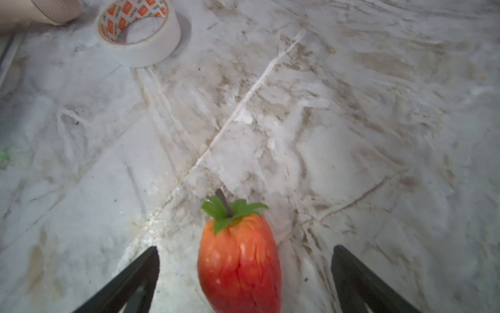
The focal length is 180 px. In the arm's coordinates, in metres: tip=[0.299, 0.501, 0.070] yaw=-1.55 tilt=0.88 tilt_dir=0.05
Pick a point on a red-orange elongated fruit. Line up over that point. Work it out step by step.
Red-orange elongated fruit: pixel (238, 261)
Where the gripper would land: (244, 253)
Gap right in the picture ≈ -0.003 m
Gap up in the picture ≈ -0.004 m
Picture right, in the arm's axes = (cos(yaw), sin(yaw)) = (cos(-1.55), sin(-1.55)) = (0.021, -1.000)
Picture up, in the arm's axes = (-sin(yaw), cos(yaw)) = (1.000, 0.021)
Move = gap right × picture right + gap up × picture up = -0.003 × (0.021, -1.000) + (-0.004) × (1.000, 0.021) = (-0.004, 0.003) m
Target = tip + move = (0.299, 0.501) + (-0.004, 0.003) = (0.295, 0.504) m
Distance to move = √((-0.004)² + 0.003²) = 0.005 m
Already lined up (within 0.02 m)? 0.005 < 0.02, so yes
